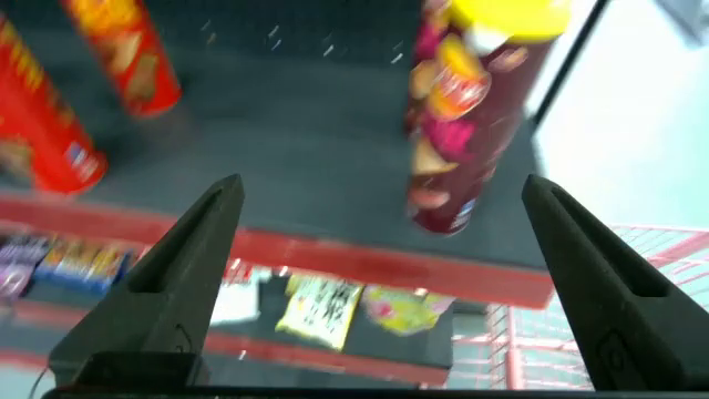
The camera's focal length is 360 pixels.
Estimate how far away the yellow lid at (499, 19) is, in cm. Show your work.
Real size: about 5.6 cm
Opposite edges: (454, 19), (568, 19)
Size in the image = 568 - 454 = 114 px
Distance from the camera = focal length * real size / size in the image = 360 * 5.6 / 114 = 17.7 cm
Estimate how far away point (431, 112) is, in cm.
24.8
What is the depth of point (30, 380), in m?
1.019
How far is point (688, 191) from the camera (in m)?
1.557
